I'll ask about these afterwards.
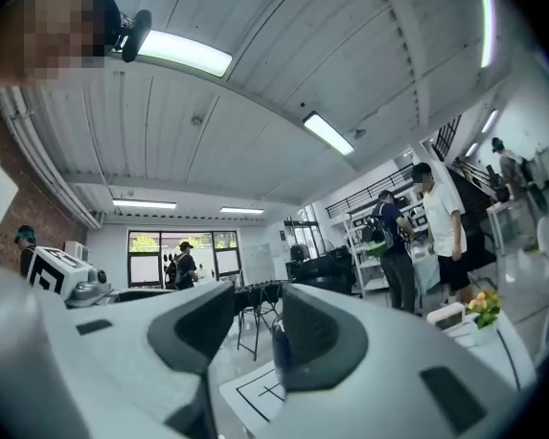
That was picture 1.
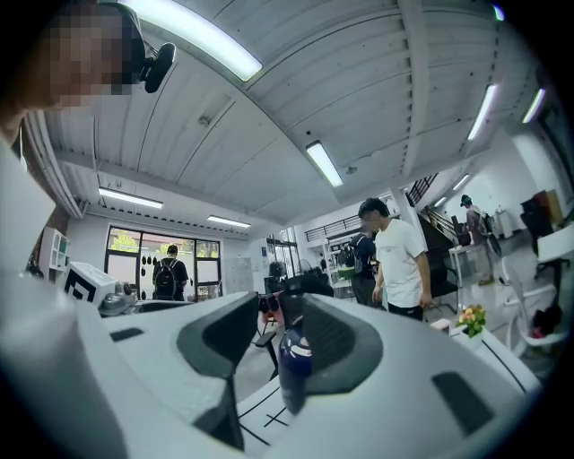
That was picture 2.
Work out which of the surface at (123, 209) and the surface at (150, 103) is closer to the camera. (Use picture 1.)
surface at (150, 103)

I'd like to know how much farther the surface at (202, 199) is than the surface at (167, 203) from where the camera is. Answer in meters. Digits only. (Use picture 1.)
0.91

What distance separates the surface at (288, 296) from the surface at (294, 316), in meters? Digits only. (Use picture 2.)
0.19

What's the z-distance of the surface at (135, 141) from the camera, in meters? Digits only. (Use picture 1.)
1.23

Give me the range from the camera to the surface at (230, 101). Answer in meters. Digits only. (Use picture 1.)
1.27

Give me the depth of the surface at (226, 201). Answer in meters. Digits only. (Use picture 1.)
3.54

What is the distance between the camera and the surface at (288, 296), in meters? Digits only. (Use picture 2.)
1.18

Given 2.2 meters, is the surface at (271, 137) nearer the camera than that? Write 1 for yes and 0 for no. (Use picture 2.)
1

